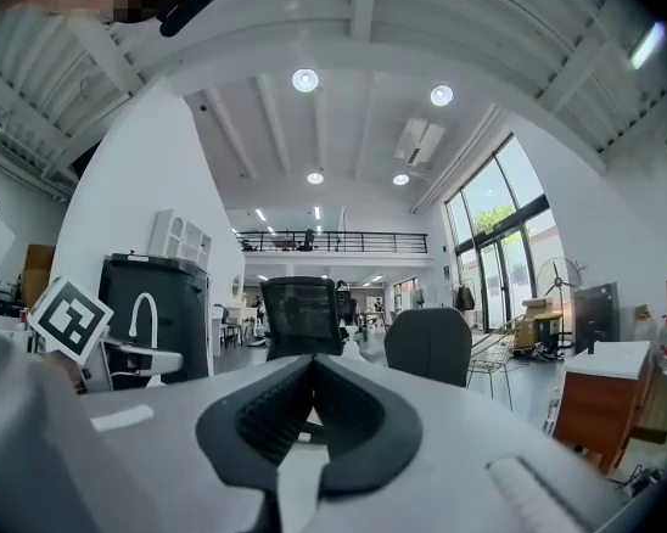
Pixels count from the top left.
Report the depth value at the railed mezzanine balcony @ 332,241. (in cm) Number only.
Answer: 656.5
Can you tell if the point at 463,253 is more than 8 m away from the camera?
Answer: no
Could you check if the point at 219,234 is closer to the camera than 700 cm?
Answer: yes
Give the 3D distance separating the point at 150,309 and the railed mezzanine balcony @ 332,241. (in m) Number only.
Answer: 6.099
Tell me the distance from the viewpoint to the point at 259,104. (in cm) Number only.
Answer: 358.6
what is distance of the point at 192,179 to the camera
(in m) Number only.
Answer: 2.208
